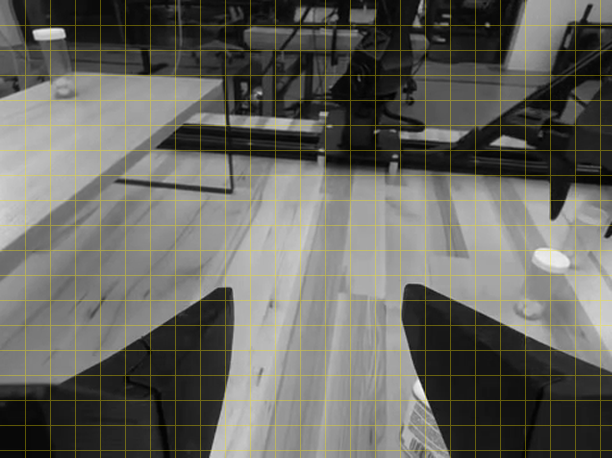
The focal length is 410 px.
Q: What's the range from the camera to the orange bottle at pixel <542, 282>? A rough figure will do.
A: 35 centimetres.
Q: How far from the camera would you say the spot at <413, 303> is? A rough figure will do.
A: 10 centimetres.
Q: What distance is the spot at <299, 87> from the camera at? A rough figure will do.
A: 285 centimetres.
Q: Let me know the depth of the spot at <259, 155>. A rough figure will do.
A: 65 centimetres.
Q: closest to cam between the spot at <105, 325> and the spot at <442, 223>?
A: The spot at <105, 325>.
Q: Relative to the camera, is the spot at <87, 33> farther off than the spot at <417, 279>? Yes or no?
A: Yes.
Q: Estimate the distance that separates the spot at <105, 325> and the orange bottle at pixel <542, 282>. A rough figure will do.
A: 37 centimetres.
